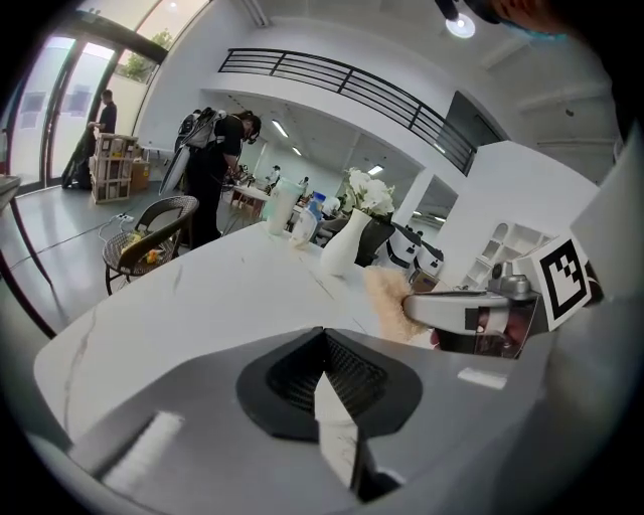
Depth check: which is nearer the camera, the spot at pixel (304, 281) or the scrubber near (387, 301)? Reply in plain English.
It's the scrubber near (387, 301).

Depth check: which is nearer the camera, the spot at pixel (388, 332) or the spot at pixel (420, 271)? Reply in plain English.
It's the spot at pixel (388, 332).

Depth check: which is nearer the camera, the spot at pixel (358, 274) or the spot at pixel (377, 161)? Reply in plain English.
It's the spot at pixel (358, 274).

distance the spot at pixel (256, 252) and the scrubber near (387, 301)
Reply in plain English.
Roughly 0.327m in a straight line.

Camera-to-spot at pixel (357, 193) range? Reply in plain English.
Depth: 0.380m.

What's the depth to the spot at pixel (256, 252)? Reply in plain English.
About 0.368m from the camera.

